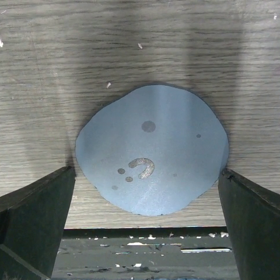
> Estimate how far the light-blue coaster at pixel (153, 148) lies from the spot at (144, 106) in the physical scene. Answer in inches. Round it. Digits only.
1
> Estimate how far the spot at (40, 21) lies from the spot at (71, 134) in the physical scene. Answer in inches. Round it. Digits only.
2
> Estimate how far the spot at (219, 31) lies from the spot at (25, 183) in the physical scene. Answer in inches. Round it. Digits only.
5
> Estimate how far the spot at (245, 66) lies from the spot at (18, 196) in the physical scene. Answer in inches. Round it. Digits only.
4
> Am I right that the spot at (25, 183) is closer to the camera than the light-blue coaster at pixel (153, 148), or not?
No
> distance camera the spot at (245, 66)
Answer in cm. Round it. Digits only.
11
